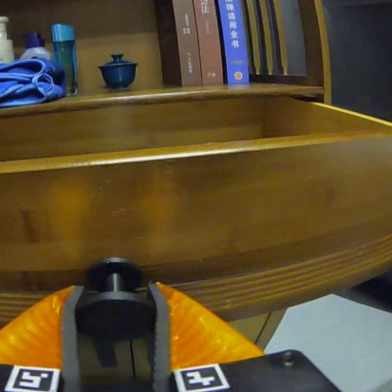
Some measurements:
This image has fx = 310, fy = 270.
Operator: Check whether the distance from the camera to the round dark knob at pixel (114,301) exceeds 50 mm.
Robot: Yes
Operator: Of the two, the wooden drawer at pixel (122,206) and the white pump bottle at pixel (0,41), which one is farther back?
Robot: The white pump bottle
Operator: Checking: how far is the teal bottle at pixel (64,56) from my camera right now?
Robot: 438 mm
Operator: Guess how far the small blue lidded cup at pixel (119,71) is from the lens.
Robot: 492 mm
